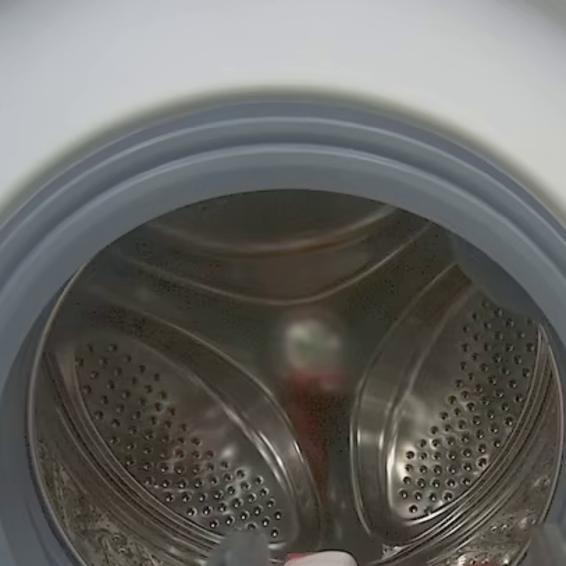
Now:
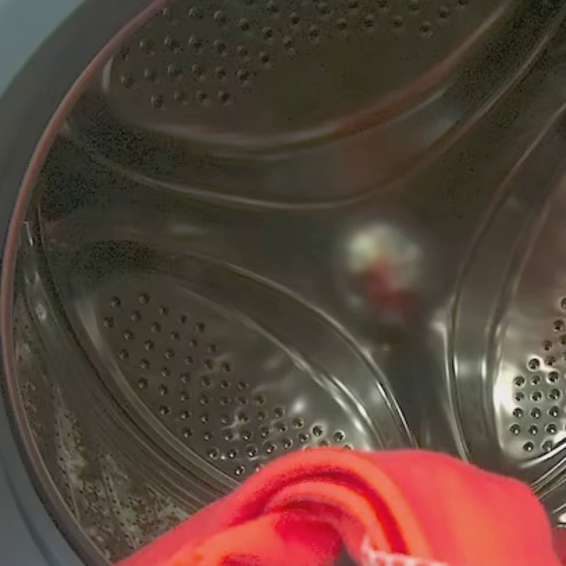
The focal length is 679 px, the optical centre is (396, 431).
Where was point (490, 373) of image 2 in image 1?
[385, 445]
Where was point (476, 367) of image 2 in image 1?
[374, 439]
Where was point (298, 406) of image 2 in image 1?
[227, 452]
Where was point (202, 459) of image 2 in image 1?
[139, 485]
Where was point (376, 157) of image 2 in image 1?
[313, 271]
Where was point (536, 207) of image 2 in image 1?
[431, 324]
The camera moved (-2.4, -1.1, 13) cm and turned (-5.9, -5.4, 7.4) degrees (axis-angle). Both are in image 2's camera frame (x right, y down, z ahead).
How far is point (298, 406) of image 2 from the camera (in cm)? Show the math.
In image 1: (227, 452)
Lens distortion: small
Without the rotation = (227, 452) rotated by (5.9, 5.4, -7.4) degrees = (293, 400)
Parallax in y = 400 - 406 = -6 px, too small to triangulate
Estimated depth ≈ 55.3 cm
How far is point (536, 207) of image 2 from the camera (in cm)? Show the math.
In image 1: (431, 324)
Lens distortion: small
Without the rotation = (431, 324) rotated by (5.9, 5.4, -7.4) degrees = (478, 242)
Parallax in x = 478 - 536 = -58 px
Pixels from centre = 478 - 396 = 82 px
Depth = (focal length · move right - pixels from centre · move ahead) / parallax = (679 · (-2.4) - 82 · 13) / (-58) = (-1629.6 - 1066) / (-58) = -2695.6 / (-58) = 46.5 cm
